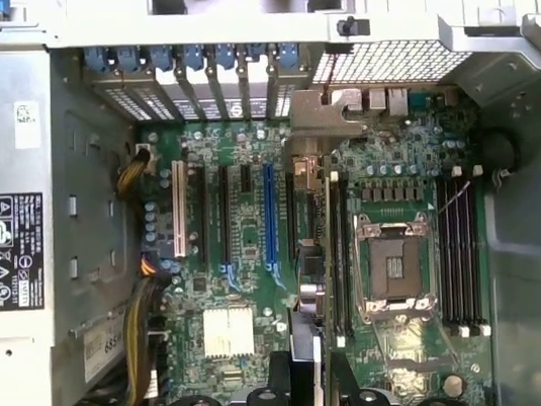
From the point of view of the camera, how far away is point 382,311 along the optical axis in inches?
14.27

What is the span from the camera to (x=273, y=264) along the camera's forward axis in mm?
359

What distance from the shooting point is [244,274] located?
1.204ft

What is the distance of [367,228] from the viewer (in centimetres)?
36.8

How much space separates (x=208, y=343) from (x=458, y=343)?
0.233m

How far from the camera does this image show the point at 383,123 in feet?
1.244

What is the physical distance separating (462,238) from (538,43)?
18.5cm

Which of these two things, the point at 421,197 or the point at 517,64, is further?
the point at 421,197

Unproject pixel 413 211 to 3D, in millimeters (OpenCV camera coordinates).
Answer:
(135, 8, 376)

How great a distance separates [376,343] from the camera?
0.364 m

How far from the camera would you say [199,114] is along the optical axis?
1.168ft

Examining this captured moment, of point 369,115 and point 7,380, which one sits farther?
point 369,115

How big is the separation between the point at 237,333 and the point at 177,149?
0.178 m

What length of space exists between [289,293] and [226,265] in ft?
0.210

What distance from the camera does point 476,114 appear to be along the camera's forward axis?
0.384m

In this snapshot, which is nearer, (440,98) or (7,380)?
(7,380)

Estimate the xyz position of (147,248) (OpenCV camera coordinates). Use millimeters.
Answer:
(-113, 42, 364)

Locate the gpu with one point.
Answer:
(303, 296)
